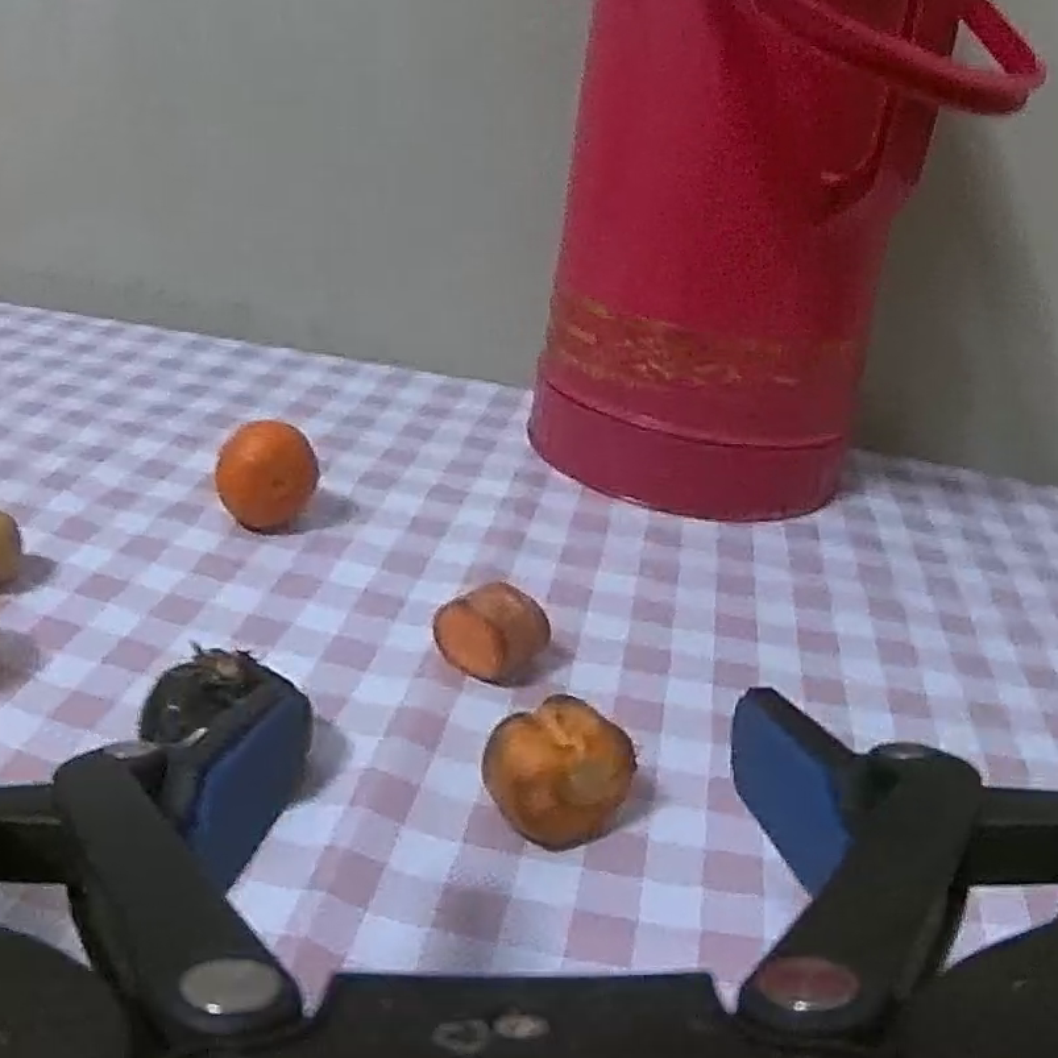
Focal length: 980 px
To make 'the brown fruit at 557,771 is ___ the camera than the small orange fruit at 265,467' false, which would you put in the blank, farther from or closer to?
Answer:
farther from
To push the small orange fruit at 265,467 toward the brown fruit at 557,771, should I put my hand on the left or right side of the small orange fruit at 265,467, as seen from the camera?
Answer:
left
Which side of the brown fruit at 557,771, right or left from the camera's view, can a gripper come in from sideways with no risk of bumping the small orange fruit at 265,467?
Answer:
right
